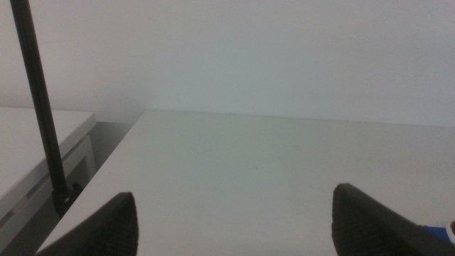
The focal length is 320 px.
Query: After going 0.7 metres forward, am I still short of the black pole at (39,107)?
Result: no
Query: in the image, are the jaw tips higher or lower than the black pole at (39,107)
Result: lower
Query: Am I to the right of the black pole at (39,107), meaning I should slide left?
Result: yes
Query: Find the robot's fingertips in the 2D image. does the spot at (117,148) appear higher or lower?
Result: higher
